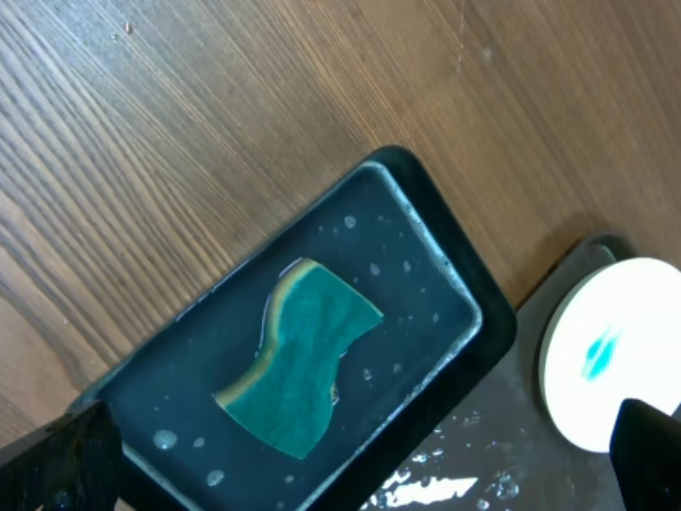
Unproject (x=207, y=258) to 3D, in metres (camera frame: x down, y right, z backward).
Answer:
(0.002, -0.085, -0.325)

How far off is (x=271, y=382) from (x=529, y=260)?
241 mm

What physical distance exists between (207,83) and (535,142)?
0.873 feet

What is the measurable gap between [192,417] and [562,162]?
0.36 meters

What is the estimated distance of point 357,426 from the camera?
1.225 feet

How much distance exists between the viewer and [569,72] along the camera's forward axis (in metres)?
0.41

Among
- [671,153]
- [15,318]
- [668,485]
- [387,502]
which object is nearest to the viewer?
[668,485]

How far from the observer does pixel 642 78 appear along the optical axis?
17.55 inches

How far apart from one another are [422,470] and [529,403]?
0.380 feet

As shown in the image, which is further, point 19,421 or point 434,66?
point 434,66

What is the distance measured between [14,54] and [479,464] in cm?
44.1

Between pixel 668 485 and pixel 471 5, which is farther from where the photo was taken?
pixel 471 5

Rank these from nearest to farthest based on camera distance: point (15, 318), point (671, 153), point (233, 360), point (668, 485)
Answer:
point (668, 485), point (15, 318), point (233, 360), point (671, 153)

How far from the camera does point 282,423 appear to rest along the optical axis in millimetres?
329

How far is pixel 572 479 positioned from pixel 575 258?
21.6cm

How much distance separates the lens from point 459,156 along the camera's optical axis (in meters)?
0.38

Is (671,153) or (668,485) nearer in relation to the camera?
(668,485)

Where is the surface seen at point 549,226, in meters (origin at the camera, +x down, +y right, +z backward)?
(-0.025, 0.183, -0.423)

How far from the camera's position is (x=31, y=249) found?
0.29m

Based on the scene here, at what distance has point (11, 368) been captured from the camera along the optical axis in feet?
0.96

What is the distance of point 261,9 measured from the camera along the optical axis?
1.052 feet

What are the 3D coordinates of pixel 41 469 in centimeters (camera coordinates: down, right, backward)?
(3.2, -4.5, -7.7)

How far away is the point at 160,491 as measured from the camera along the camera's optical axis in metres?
0.33
